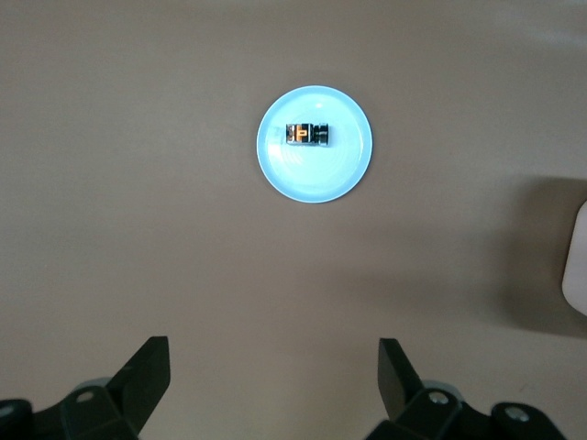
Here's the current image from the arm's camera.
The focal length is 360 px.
width across the blue plate = 18.5 cm
